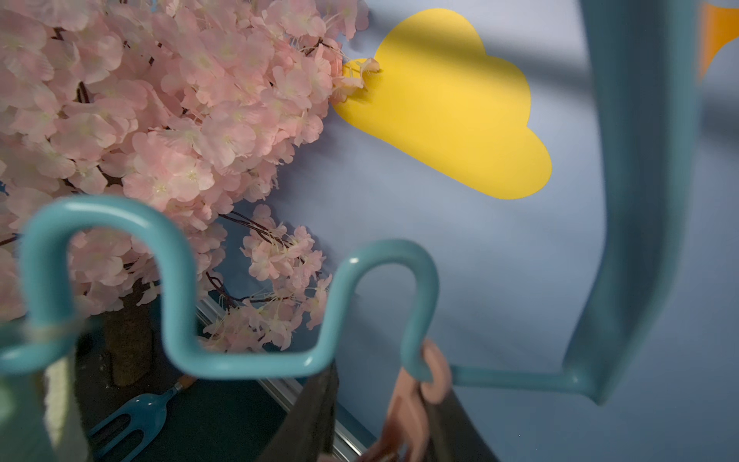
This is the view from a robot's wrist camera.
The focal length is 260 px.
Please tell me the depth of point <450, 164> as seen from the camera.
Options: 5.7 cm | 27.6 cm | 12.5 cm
27.6 cm

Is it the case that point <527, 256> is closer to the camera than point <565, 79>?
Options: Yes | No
No

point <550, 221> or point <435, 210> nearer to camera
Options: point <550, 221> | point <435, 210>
point <550, 221>

